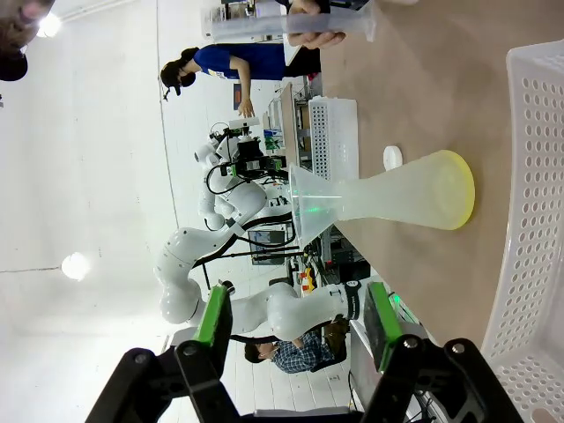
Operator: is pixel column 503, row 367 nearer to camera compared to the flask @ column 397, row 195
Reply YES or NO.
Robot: YES
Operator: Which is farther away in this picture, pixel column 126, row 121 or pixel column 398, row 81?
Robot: pixel column 126, row 121
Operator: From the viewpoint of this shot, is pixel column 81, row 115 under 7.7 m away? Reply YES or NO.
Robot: YES
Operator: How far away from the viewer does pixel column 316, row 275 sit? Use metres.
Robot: 2.15 m
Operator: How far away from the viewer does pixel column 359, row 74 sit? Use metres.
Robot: 0.66 m
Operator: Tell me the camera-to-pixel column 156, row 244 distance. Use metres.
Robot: 4.87 m
